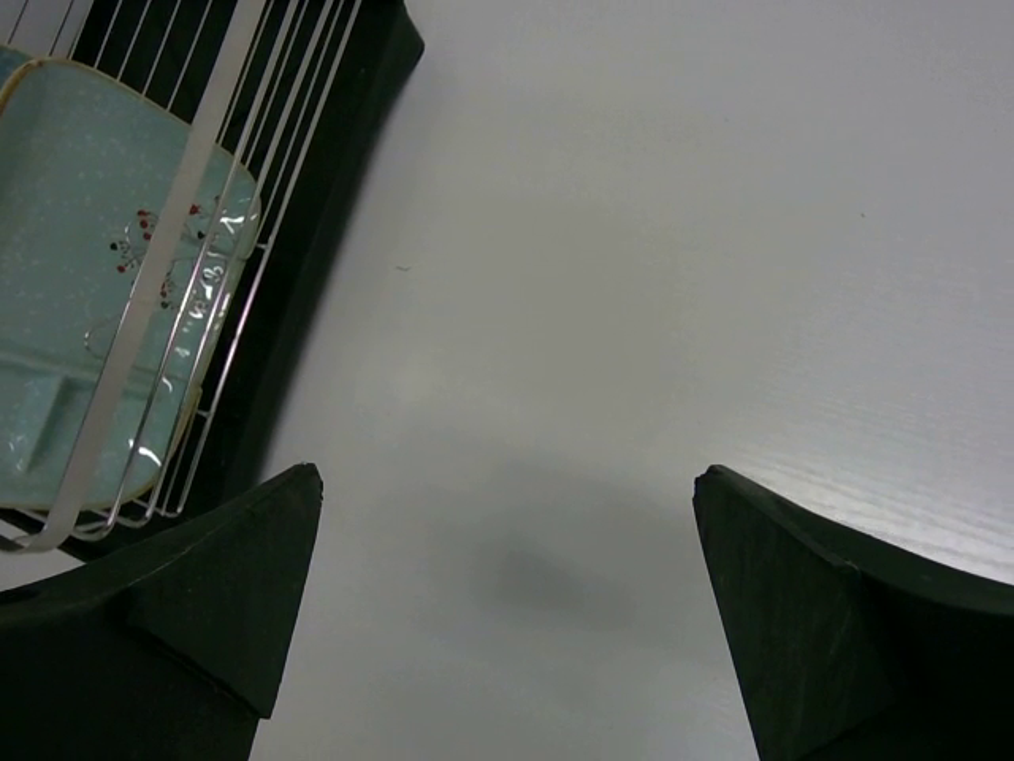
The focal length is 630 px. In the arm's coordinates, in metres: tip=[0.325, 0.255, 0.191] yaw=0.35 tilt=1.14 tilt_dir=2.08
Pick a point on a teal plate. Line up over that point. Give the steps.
Teal plate: at (89, 151)
Where the gripper would land: (633, 517)
Offset right in the picture ≈ -0.243 m
Offset up in the picture ≈ 0.181 m
Picture right, in the arm's axes = (cos(yaw), sin(yaw)) = (cos(0.35), sin(0.35)) = (0.939, 0.343)
Picture up, in the arm's axes = (-sin(yaw), cos(yaw)) = (-0.343, 0.939)
Move = offset right * picture right + offset up * picture up = -0.243 * (0.939, 0.343) + 0.181 * (-0.343, 0.939) = (-0.290, 0.087) m
Target = tip + move = (0.325, 0.255) + (-0.290, 0.087) = (0.035, 0.342) m
Length of the move = sqrt((-0.290)^2 + 0.087^2) = 0.303 m
Lined up before moving (within 0.02 m)? 0.303 >= 0.02, so no
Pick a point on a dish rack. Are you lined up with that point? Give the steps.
Dish rack: at (149, 270)
Where the gripper would land: (633, 517)
Offset right in the picture ≈ -0.200 m
Offset up in the picture ≈ 0.112 m
Picture right, in the arm's axes = (cos(yaw), sin(yaw)) = (cos(0.35), sin(0.35)) = (0.939, 0.343)
Picture up, in the arm's axes = (-sin(yaw), cos(yaw)) = (-0.343, 0.939)
Move = offset right * picture right + offset up * picture up = -0.200 * (0.939, 0.343) + 0.112 * (-0.343, 0.939) = (-0.226, 0.037) m
Target = tip + move = (0.325, 0.255) + (-0.226, 0.037) = (0.099, 0.292) m
Length of the move = sqrt((-0.226)^2 + 0.037^2) = 0.229 m
Lined up (within 0.02 m)? 0.229 >= 0.02, so no
